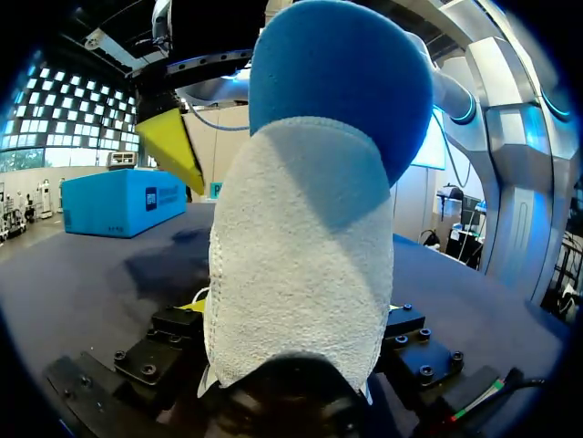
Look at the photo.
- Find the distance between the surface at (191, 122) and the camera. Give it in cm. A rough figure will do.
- 215 centimetres.
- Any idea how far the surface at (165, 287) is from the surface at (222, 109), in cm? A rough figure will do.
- They're about 259 centimetres apart.
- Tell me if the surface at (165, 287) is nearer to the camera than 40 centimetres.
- yep
